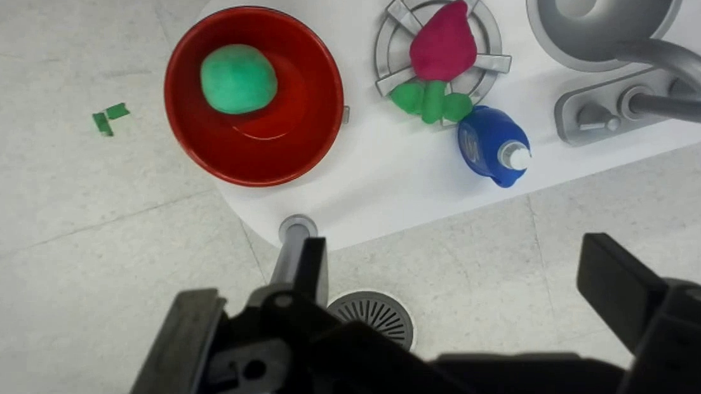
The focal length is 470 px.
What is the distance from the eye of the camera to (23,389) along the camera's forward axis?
112.0 centimetres

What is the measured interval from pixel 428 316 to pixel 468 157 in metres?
0.650

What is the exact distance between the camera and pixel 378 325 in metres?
1.034

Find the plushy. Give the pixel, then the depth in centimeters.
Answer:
(239, 79), 40.7 centimeters

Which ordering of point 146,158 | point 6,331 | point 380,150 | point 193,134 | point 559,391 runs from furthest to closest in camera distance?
point 6,331, point 146,158, point 380,150, point 193,134, point 559,391

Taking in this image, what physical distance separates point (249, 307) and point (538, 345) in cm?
109.1

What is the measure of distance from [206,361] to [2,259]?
1.184 m

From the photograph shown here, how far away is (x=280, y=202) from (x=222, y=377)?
0.410 meters

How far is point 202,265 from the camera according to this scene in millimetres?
1037

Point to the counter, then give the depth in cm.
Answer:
(385, 176), 50.6 cm

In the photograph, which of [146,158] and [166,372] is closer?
[166,372]

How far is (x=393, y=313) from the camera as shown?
3.370ft

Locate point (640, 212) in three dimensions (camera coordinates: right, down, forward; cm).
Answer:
(62.6, 3.4, 97.7)

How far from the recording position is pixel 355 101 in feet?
1.588

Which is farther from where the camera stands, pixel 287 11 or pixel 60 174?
pixel 60 174

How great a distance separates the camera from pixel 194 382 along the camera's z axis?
0.287 ft

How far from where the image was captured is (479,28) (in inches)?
18.33

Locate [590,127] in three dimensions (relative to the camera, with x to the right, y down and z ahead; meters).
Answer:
(0.244, -0.070, 0.464)

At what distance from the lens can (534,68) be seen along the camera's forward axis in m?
0.478
